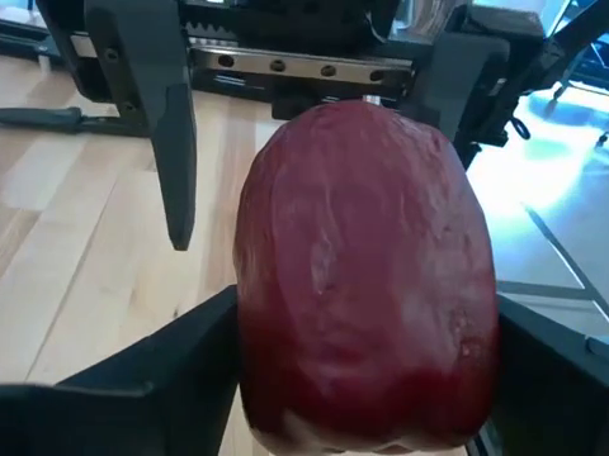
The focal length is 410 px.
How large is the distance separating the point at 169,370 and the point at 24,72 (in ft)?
1.982

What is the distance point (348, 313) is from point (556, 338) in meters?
0.038

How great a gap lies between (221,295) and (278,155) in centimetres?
3.5

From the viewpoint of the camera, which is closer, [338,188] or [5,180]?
[338,188]

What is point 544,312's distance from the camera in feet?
5.427

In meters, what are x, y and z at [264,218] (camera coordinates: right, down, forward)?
(-0.008, -0.002, 0.084)

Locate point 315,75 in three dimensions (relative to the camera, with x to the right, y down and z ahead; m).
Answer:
(0.005, -0.060, 0.163)

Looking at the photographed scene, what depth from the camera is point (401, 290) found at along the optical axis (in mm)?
76

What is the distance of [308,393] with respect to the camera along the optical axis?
0.073 meters

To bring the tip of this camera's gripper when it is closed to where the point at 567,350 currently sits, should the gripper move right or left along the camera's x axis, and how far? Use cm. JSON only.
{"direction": "right", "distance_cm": 3.0}

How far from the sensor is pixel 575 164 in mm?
2987

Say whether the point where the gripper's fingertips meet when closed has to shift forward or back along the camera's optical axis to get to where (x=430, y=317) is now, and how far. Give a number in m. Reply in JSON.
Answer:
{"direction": "back", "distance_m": 0.034}

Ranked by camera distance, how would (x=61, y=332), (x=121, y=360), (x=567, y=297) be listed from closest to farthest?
(x=121, y=360)
(x=61, y=332)
(x=567, y=297)

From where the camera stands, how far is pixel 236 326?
9.0 centimetres

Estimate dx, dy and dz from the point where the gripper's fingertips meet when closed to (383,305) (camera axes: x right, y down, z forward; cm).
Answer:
(0.0, -0.6, -3.4)

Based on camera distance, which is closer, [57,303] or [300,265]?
[300,265]

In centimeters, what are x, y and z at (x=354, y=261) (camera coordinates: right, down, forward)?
(1.0, 0.6, 7.8)

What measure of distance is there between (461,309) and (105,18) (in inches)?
5.04

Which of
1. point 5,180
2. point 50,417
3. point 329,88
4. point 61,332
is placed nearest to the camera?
point 50,417

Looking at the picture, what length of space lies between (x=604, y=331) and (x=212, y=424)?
2.052 m

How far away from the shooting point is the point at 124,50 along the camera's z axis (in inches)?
5.04

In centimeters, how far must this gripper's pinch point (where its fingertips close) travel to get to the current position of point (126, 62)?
10.3

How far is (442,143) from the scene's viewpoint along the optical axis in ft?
0.312

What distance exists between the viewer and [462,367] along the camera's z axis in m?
0.074

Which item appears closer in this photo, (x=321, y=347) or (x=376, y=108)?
(x=321, y=347)

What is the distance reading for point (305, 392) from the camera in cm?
7.3

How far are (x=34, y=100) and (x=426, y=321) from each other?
0.548 metres
